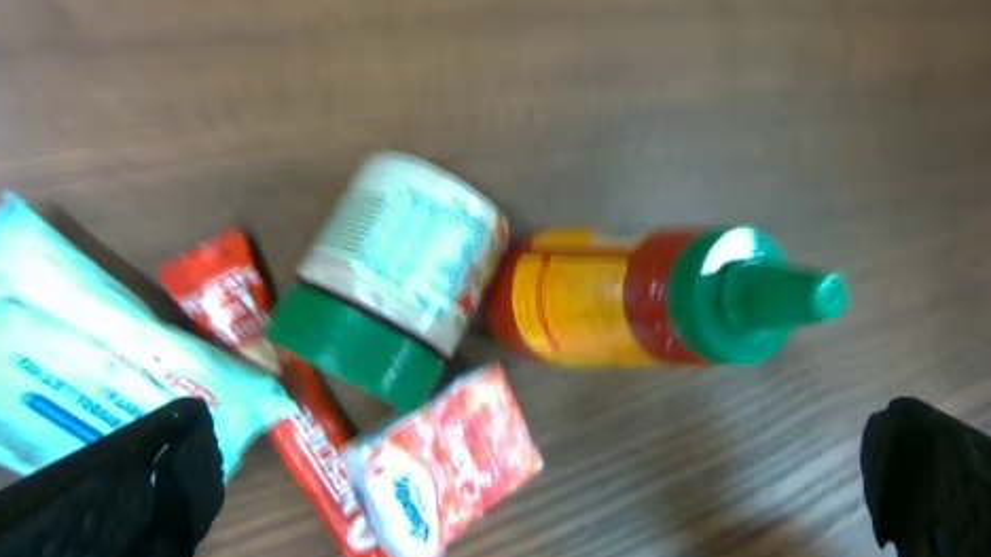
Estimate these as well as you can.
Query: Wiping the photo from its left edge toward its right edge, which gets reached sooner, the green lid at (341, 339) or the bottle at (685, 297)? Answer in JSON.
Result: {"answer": "the green lid"}
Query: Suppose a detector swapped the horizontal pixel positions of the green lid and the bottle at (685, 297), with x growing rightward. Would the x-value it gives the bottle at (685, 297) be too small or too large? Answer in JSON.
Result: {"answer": "too small"}
